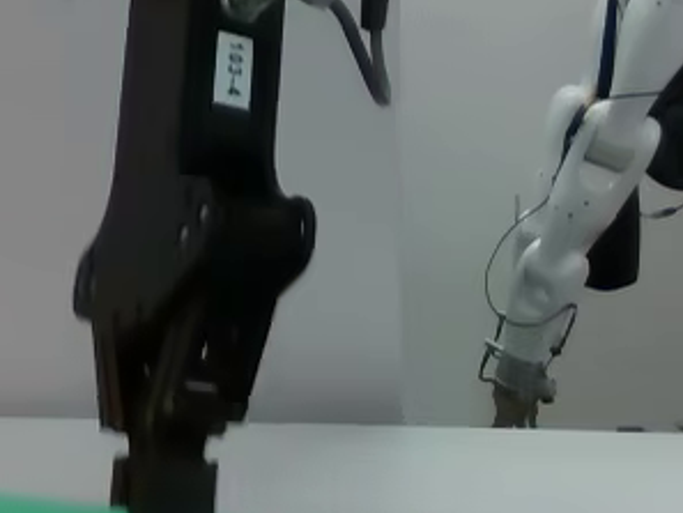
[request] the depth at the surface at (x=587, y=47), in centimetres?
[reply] Approximately 241 centimeters.
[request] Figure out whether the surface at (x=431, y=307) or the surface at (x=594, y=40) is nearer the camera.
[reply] The surface at (x=594, y=40).
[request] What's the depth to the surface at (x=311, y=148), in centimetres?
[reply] Approximately 81 centimeters.
